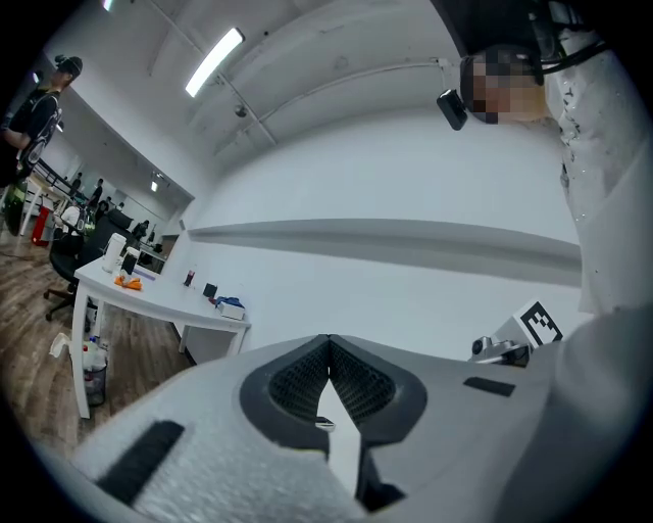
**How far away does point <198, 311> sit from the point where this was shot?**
Point <198, 311> sits about 72.2cm away.

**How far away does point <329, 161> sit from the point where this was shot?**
Point <329, 161> sits about 117.2cm away.

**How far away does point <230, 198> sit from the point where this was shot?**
Point <230, 198> sits about 180.1cm away.

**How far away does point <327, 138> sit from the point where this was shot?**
Point <327, 138> sits about 144.9cm away.

